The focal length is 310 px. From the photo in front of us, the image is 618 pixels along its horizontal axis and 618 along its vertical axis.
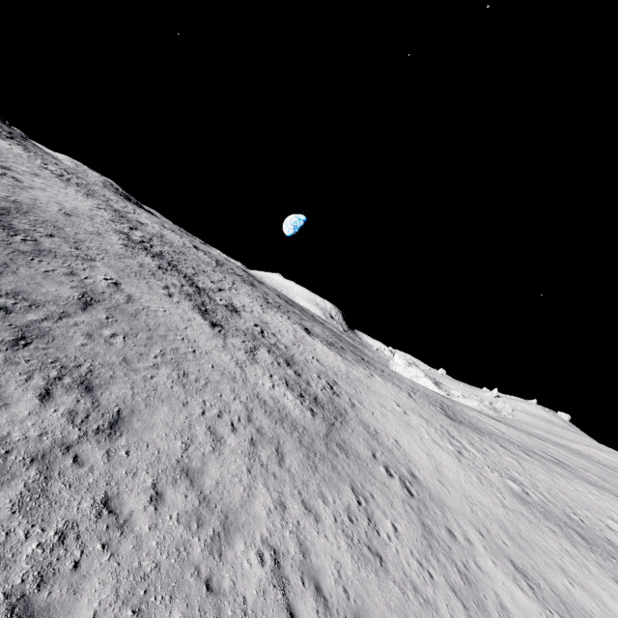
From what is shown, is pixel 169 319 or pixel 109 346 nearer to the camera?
pixel 109 346

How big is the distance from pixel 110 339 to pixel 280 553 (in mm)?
9824

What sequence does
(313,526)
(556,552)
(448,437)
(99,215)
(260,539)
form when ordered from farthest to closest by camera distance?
(99,215) > (448,437) > (556,552) > (313,526) > (260,539)

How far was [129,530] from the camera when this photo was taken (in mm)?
6602

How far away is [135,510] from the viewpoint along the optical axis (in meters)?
7.03

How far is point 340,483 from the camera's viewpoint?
480 inches

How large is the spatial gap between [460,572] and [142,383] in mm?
13296

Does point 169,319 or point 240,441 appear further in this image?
point 169,319

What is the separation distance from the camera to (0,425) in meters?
6.98

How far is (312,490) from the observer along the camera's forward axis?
10992mm

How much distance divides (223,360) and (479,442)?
82.0ft

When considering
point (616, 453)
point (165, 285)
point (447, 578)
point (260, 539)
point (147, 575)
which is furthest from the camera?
point (616, 453)

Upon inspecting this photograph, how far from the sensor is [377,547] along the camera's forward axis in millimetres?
10141

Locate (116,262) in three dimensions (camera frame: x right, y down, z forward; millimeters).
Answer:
(-13112, -3188, 21031)

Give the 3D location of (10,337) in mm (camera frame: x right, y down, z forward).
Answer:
(-9082, 866, 9391)

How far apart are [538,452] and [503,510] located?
23.0 m

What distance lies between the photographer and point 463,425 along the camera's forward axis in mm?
32125

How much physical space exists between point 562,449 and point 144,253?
6109 centimetres

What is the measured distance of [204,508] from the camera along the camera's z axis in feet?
26.3

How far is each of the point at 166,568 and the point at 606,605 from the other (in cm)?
1926

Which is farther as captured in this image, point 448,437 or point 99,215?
point 99,215

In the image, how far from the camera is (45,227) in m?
19.1

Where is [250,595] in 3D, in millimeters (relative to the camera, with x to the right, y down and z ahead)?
(-1287, 6305, 6805)
